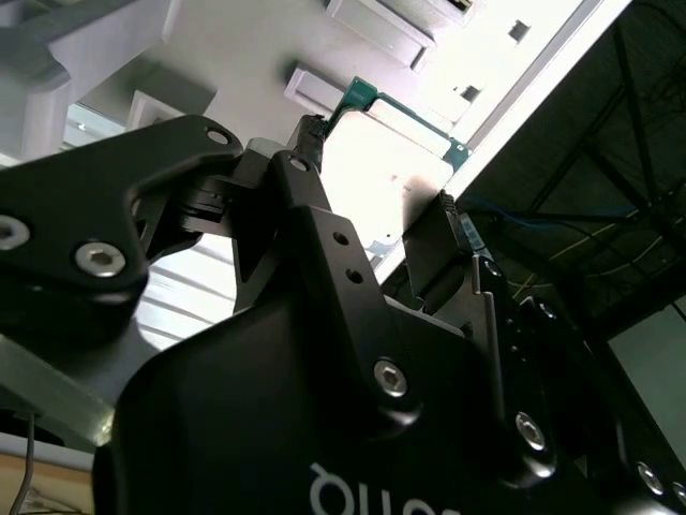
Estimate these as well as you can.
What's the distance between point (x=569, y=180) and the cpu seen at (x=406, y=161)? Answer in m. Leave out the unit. 1.230
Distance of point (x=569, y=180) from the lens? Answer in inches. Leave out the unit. 46.7
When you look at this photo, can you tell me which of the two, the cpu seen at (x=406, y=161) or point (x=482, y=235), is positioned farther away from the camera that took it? point (x=482, y=235)
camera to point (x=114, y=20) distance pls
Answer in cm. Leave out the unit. 15.5
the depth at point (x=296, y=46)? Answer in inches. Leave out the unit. 9.1
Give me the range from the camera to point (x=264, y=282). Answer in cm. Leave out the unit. 9.8
